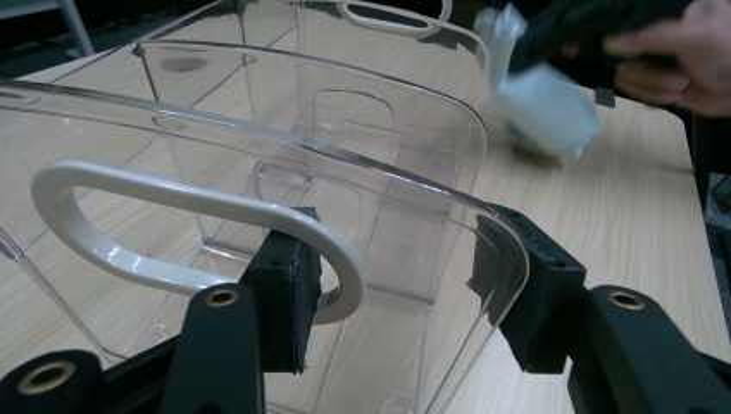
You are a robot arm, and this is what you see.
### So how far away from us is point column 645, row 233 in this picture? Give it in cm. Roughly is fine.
28cm

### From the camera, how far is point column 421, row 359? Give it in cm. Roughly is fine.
19cm

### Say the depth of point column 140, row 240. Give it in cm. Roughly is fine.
23cm

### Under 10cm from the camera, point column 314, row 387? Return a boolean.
false

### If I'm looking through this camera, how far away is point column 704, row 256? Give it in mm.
265mm

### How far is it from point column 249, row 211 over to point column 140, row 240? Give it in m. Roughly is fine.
0.19m

